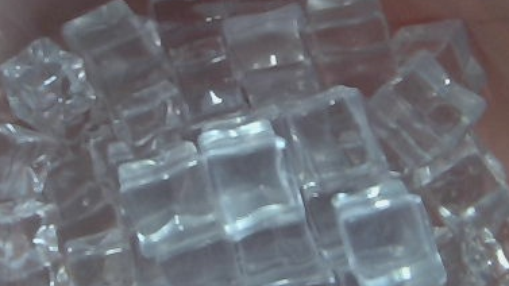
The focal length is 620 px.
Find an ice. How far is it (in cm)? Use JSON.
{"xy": [50, 92], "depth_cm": 17.6}
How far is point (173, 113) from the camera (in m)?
0.181
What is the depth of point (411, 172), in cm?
18.1
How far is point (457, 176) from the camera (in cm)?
18.0
